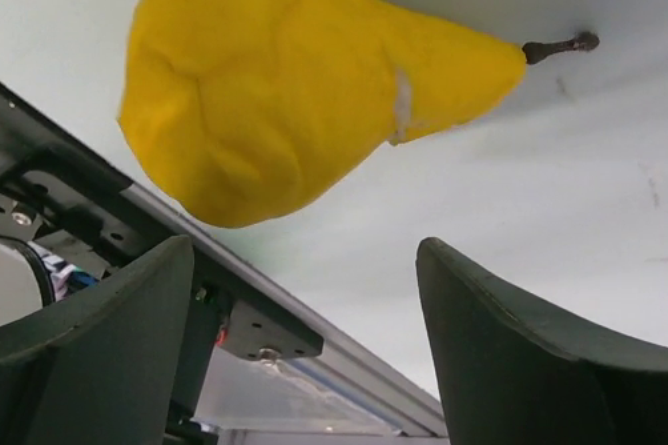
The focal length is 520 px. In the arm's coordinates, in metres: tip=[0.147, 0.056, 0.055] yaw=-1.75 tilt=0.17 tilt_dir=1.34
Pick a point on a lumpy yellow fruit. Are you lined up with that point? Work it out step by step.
Lumpy yellow fruit: pixel (273, 73)
Going straight down, the gripper lands at: (326, 135)
Offset right in the picture ≈ -0.006 m
Offset up in the picture ≈ 0.057 m
Picture right, in the arm's axes = (cos(yaw), sin(yaw)) = (cos(-1.75), sin(-1.75)) = (-0.178, -0.984)
Picture up, in the arm's axes = (-sin(yaw), cos(yaw)) = (0.984, -0.178)
Move = offset right × picture right + offset up × picture up = -0.006 × (-0.178, -0.984) + 0.057 × (0.984, -0.178) = (0.057, -0.004) m
Target = tip + move = (0.147, 0.056) + (0.057, -0.004) = (0.204, 0.052) m
Length of the move = √(0.057² + (-0.004)²) = 0.057 m
Lined up (within 0.02 m)? 0.057 ≥ 0.02, so no
